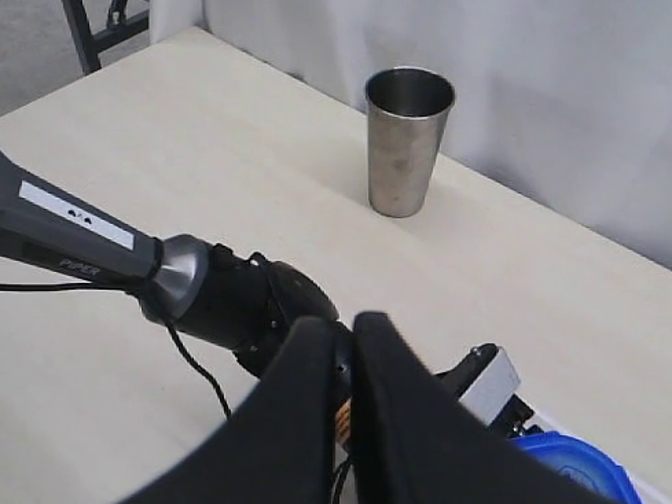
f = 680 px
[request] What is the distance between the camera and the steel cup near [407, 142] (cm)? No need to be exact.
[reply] Approx. 66 centimeters.
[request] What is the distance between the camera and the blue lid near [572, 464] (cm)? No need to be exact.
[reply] Approx. 36 centimeters.
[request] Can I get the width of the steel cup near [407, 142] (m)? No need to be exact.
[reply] Approx. 0.07 meters.
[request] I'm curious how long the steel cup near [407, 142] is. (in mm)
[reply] Approx. 158 millimeters.
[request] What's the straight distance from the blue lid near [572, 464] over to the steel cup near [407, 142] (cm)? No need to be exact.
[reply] Approx. 36 centimeters.
